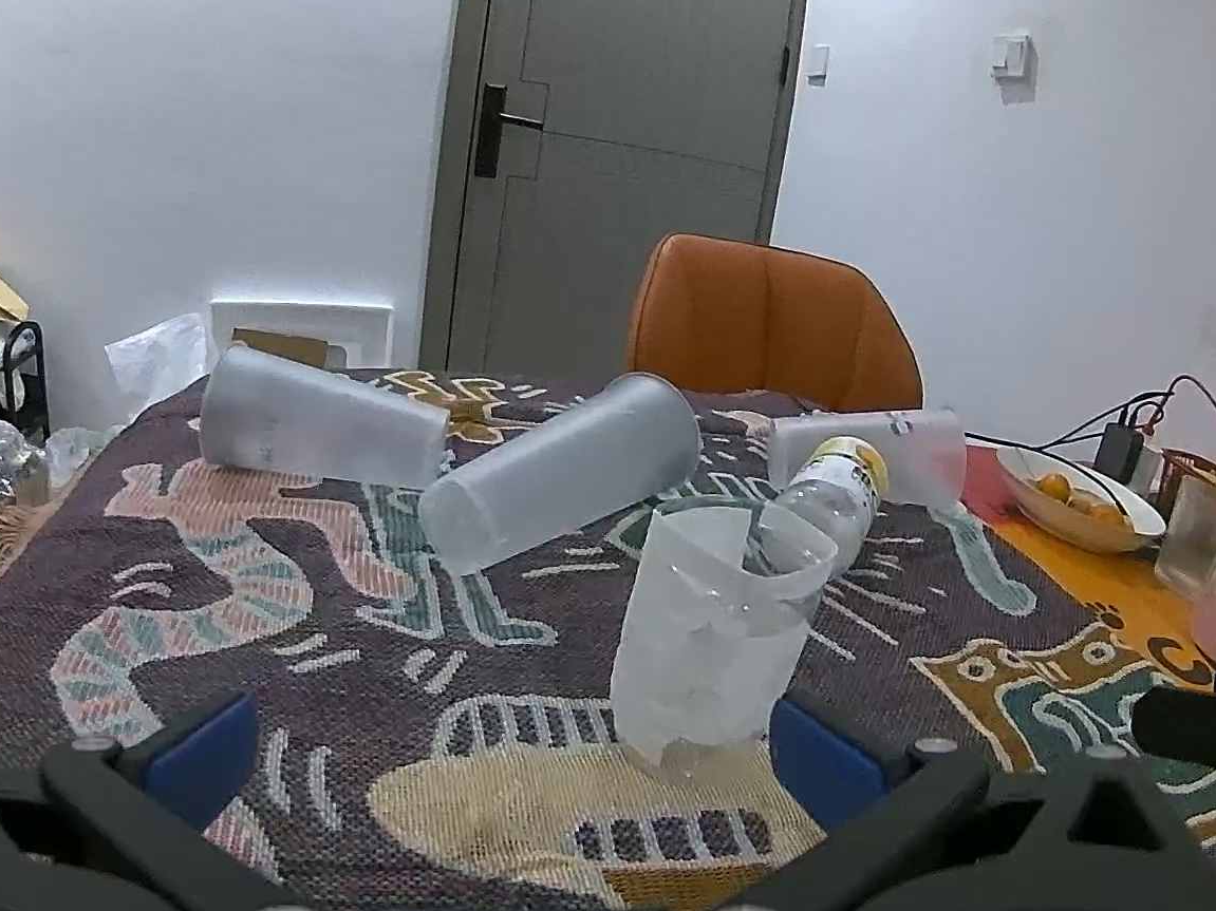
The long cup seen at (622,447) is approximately 6.5 cm in width.
